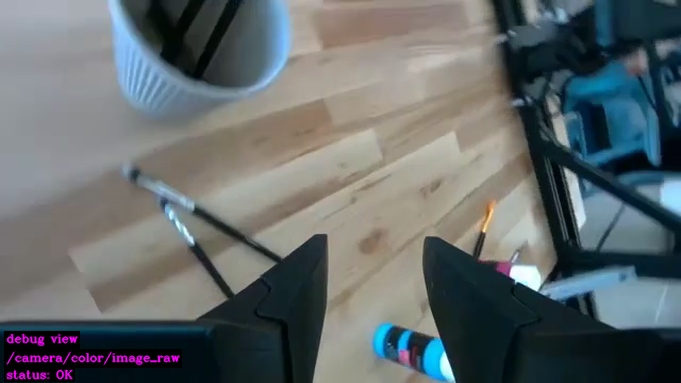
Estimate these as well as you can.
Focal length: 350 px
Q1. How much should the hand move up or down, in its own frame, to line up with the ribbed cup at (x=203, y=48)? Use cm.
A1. To line the gripper up with the ribbed cup at (x=203, y=48) in its own frame, it must move 6.8 cm up.

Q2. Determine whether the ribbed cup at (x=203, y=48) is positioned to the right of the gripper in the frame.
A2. no

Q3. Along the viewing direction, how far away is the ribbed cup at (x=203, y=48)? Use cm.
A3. The estimated depth of the ribbed cup at (x=203, y=48) from the camera is 20.7 cm.

